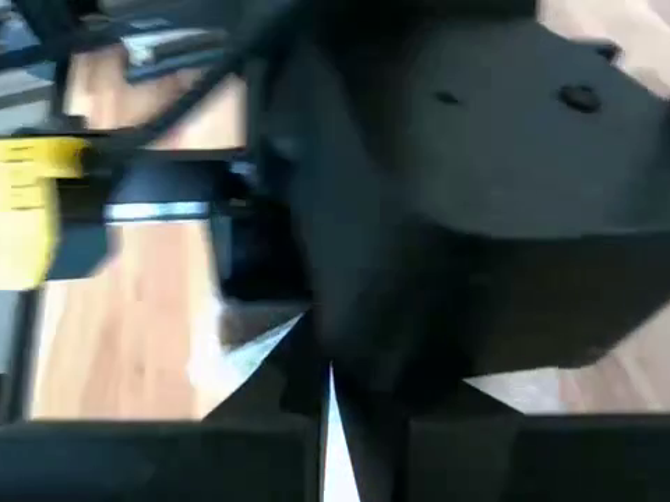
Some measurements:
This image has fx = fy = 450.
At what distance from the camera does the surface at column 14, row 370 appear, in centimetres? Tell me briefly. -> Maybe 24.7 cm.
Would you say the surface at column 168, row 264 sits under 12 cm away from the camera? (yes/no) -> no
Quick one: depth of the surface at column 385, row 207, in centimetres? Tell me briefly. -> Around 5.8 cm.
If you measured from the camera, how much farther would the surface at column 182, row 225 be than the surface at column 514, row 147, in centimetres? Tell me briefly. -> Just about 23.0 cm.
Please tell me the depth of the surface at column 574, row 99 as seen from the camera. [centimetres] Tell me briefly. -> About 6.4 cm from the camera.
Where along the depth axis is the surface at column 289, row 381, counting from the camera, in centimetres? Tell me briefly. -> 6.7 cm, roughly.
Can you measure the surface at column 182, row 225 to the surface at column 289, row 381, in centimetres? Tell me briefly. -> They're about 24.4 cm apart.
